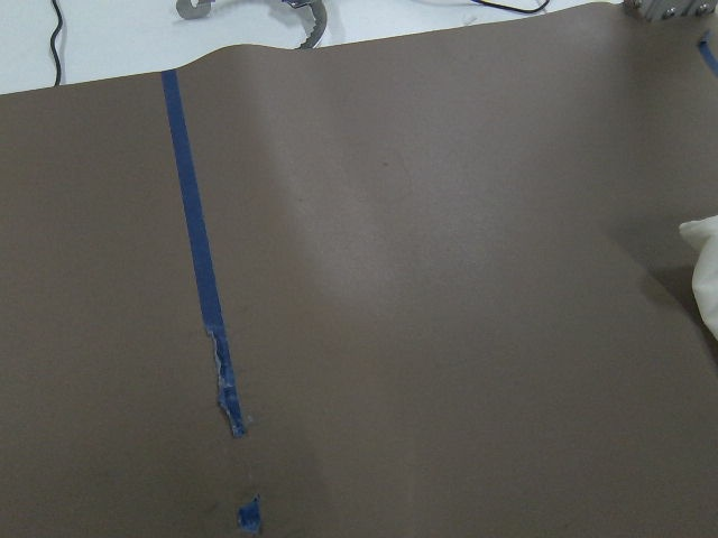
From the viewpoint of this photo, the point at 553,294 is 11.5 inches away.
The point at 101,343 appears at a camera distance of 10.3 inches.
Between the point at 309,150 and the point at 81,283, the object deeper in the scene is the point at 309,150.
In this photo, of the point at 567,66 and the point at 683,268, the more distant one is the point at 567,66.
